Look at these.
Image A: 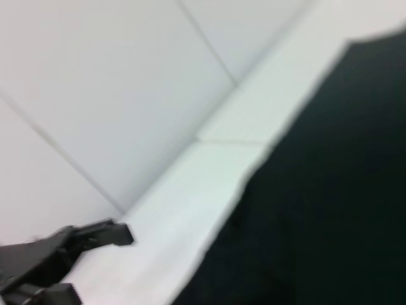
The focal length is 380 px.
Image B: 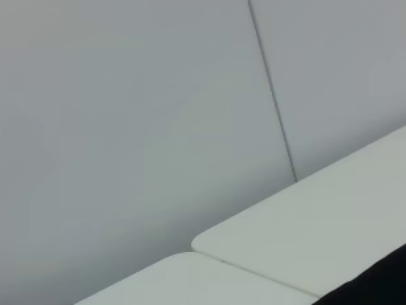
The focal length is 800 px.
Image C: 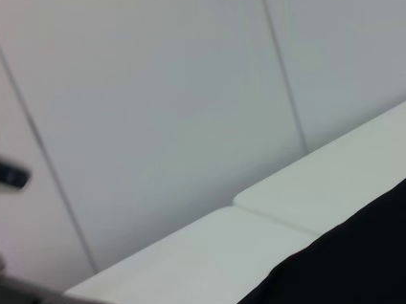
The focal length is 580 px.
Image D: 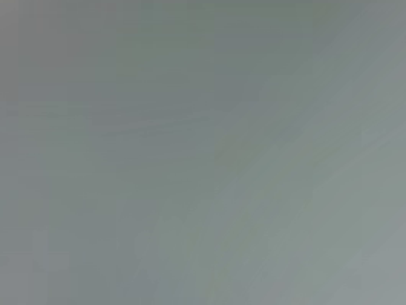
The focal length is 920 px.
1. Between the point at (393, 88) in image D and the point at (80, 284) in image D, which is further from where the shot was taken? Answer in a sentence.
The point at (393, 88) in image D is the more distant one.
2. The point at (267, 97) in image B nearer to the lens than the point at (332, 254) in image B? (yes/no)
No
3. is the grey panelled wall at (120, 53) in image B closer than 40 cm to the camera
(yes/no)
No
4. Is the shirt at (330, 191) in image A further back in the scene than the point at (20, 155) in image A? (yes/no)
No
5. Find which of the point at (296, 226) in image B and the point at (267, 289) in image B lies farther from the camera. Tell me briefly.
Looks like the point at (296, 226) in image B.
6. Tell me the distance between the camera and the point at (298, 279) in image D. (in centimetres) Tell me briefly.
It's 41.7 cm away.
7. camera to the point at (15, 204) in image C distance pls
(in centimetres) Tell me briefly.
Roughly 79.3 cm.
